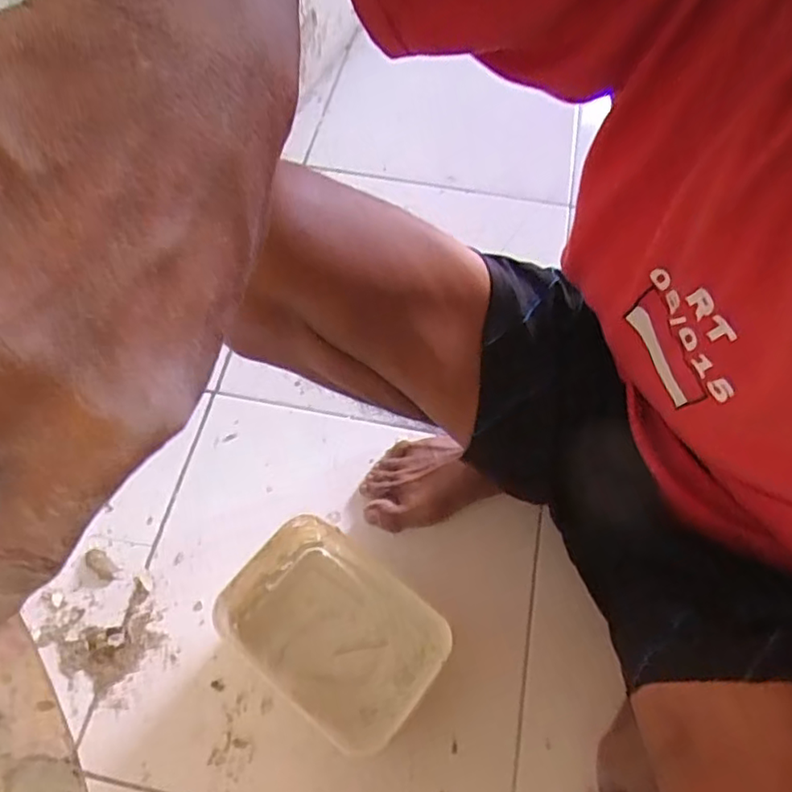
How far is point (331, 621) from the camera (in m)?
0.56
